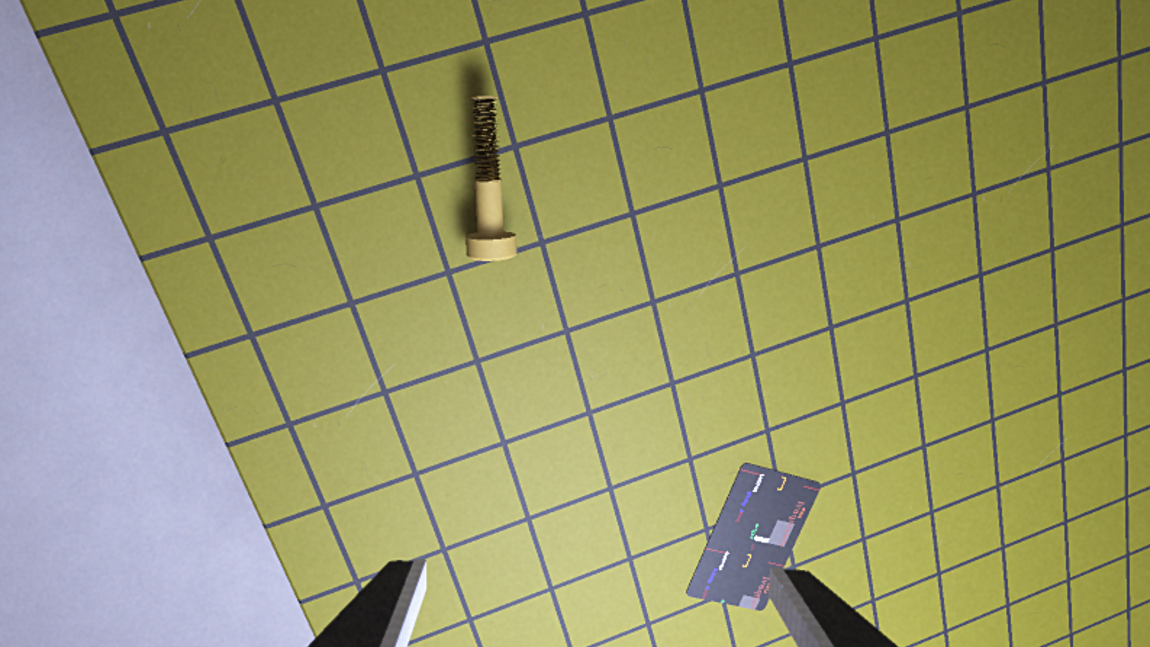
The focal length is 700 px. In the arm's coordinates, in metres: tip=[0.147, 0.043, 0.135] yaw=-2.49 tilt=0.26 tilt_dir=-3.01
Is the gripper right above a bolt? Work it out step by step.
Bolt: at (487, 190)
Going straight down, the gripper lands at: (470, 299)
Offset right in the picture ≈ 0.005 m
Offset up in the picture ≈ 0.053 m
Picture right, in the arm's axes = (cos(yaw), sin(yaw)) = (cos(-2.49), sin(-2.49)) = (-0.795, -0.606)
Picture up, in the arm's axes = (-sin(yaw), cos(yaw)) = (0.606, -0.795)
Move = offset right × picture right + offset up × picture up = 0.005 × (-0.795, -0.606) + 0.053 × (0.606, -0.795) = (0.028, -0.045) m
New position = tip + move = (0.147, 0.043) + (0.028, -0.045) = (0.175, -0.002) m
Distance to move = √(0.028² + (-0.045)²) = 0.053 m
Lined up (within 0.02 m)? 0.053 ≥ 0.02, so no
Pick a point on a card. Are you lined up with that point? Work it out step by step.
Card: at (753, 536)
Going straight down, the gripper lands at: (470, 299)
Offset right in the picture ≈ 0.161 m
Offset up in the picture ≈ -0.144 m
Picture right, in the arm's axes = (cos(yaw), sin(yaw)) = (cos(-2.49), sin(-2.49)) = (-0.795, -0.606)
Picture up, in the arm's axes = (-sin(yaw), cos(yaw)) = (0.606, -0.795)
Move = offset right × picture right + offset up × picture up = 0.161 × (-0.795, -0.606) + (-0.144) × (0.606, -0.795) = (-0.215, 0.017) m
New position = tip + move = (0.147, 0.043) + (-0.215, 0.017) = (-0.068, 0.060) m
Distance to move = √((-0.215)² + 0.017²) = 0.216 m
Lined up (within 0.02 m)? 0.216 ≥ 0.02, so no
